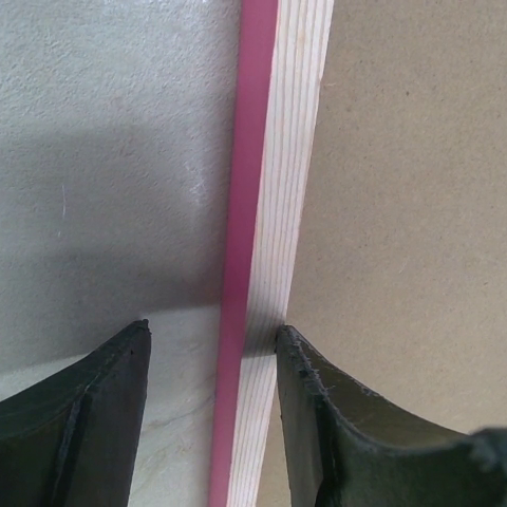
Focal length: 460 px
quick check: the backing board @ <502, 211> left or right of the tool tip Right
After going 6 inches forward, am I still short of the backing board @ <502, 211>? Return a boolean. False
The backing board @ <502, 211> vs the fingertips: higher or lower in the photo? Higher
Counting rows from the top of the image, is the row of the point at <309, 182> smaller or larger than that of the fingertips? Smaller
